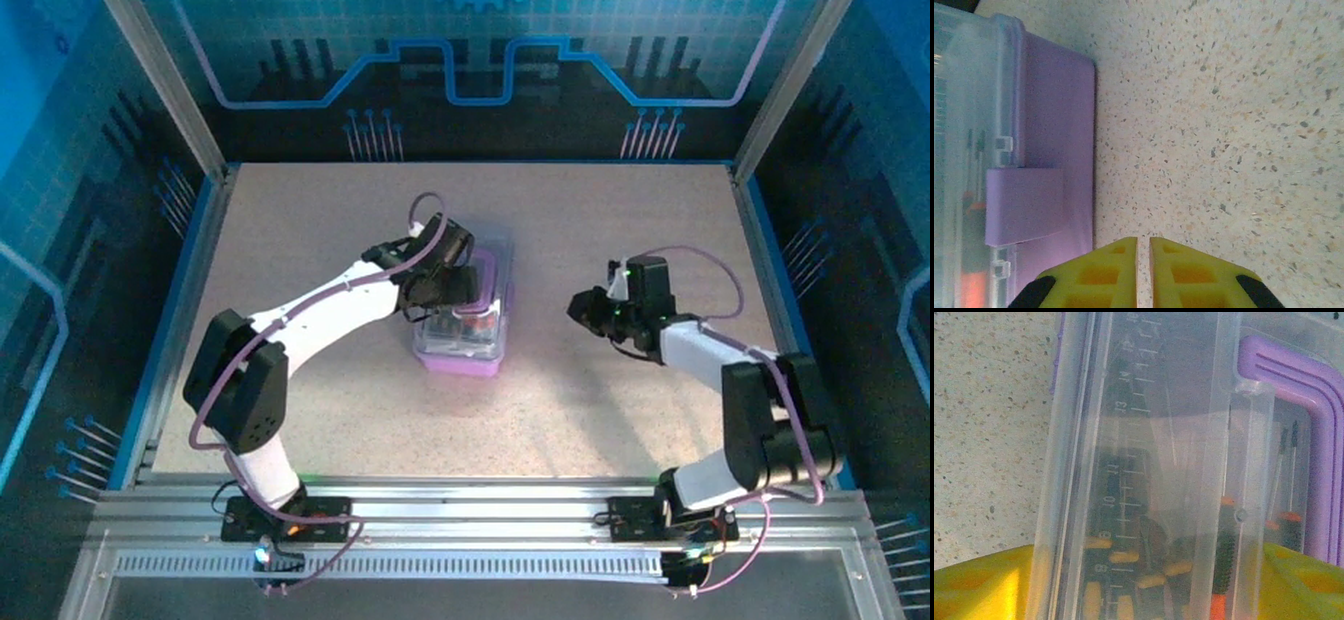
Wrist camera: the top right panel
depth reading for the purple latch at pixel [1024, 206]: 15.2 centimetres.
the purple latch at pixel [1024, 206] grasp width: 4.6 centimetres.
